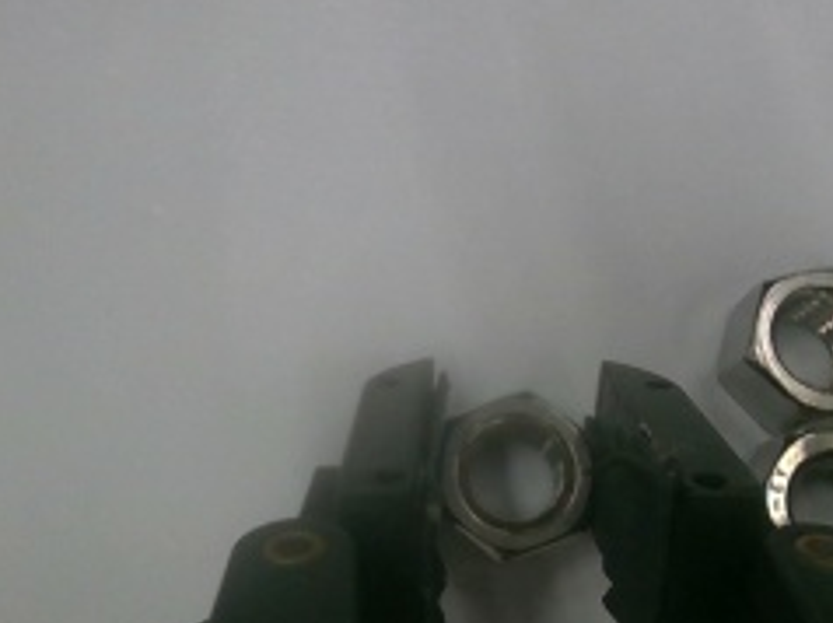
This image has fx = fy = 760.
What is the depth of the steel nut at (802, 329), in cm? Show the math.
Physical size: about 2.0 cm
Endpoints: (788, 279), (827, 413)
Size in pixels = sqrt((827 - 788)^2 + (413 - 279)^2) = 140 px
Depth = focal length * physical size / size in pixels = 760 * 2.0 / 140 = 10.9 cm
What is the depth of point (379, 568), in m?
0.074
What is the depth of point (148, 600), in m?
0.110
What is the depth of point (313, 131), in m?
0.127
